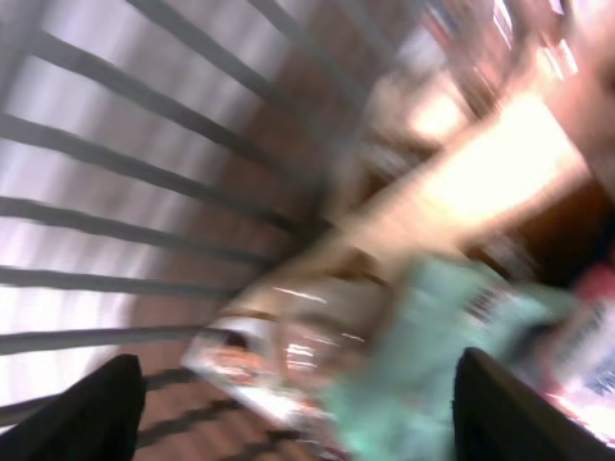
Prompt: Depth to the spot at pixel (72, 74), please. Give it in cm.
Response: About 17.2 cm

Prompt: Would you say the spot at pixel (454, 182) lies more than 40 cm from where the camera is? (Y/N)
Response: N

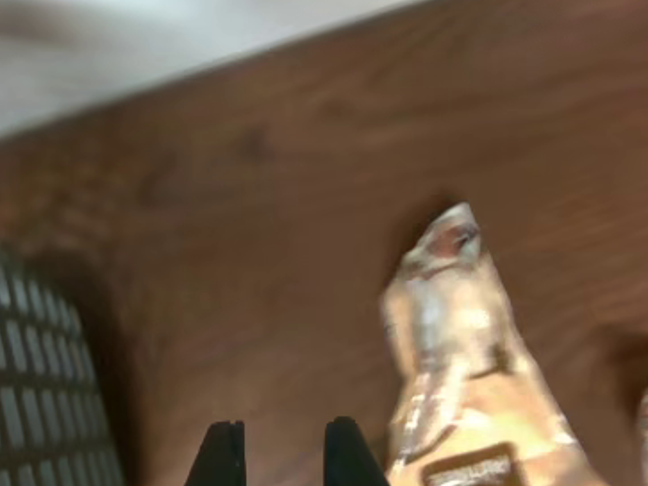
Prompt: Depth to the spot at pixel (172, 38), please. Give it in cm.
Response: About 45.2 cm

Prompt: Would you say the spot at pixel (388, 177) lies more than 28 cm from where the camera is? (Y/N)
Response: Y

